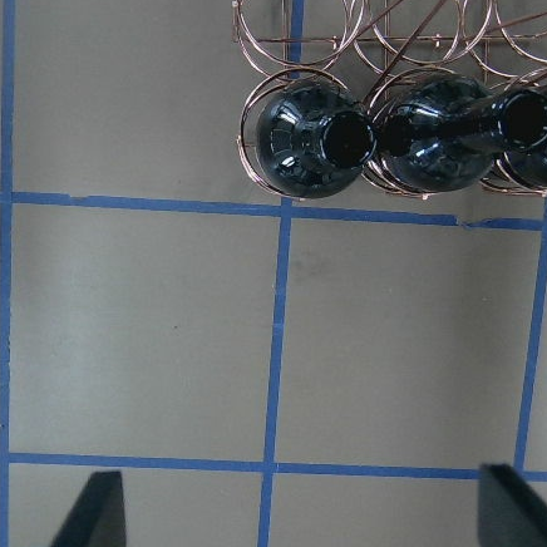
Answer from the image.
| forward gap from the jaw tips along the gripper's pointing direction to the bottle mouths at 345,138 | 10 centimeters |
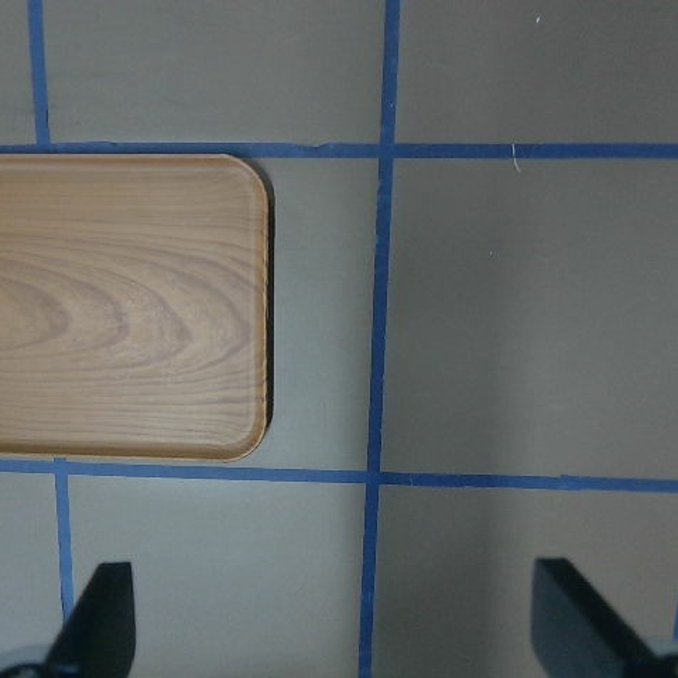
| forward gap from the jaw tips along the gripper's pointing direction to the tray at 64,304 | 33 centimeters |
